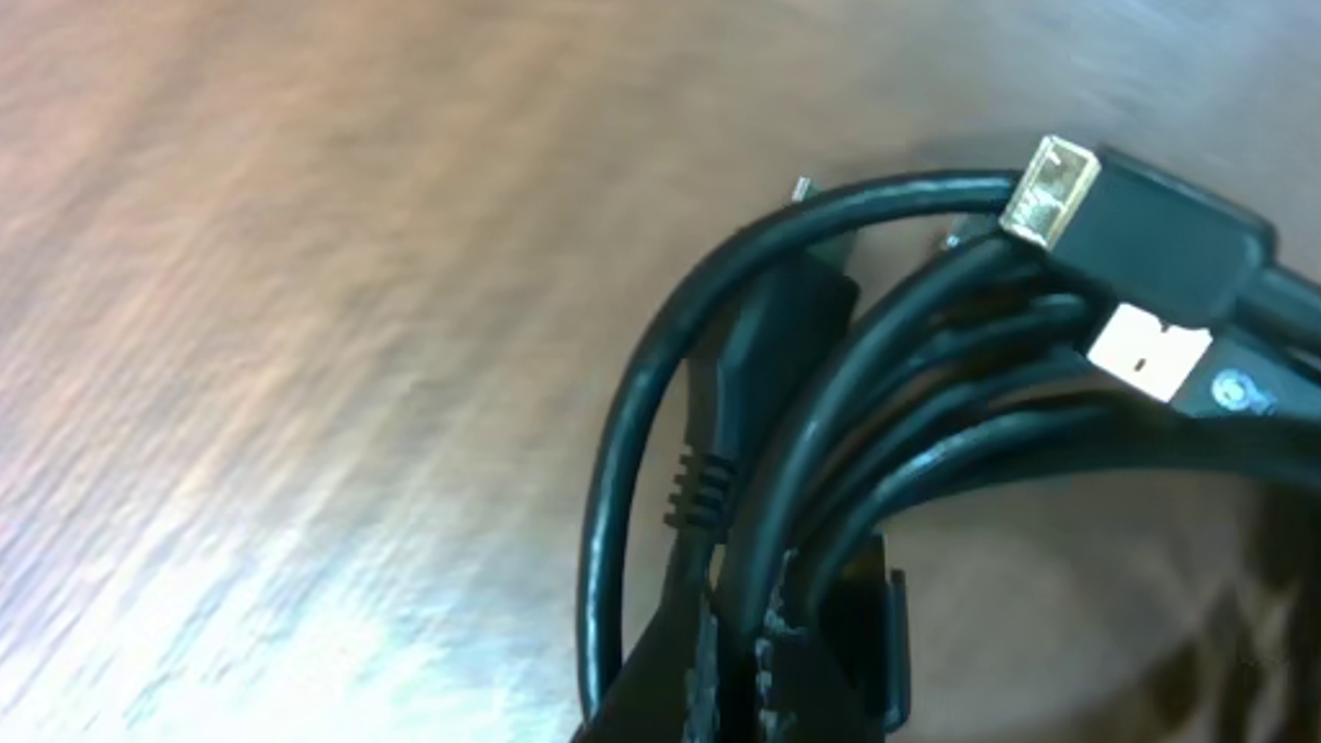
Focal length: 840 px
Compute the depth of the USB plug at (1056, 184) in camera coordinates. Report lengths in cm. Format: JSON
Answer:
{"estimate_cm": 10.1}
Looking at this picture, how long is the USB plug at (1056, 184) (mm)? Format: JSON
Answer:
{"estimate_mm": 28}
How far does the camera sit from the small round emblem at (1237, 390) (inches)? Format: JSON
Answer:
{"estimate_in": 4.0}
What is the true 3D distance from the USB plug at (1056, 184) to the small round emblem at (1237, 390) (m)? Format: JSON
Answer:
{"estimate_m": 0.033}
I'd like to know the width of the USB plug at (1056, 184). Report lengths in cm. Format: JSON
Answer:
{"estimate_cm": 1.5}
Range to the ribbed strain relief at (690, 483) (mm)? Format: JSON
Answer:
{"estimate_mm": 106}
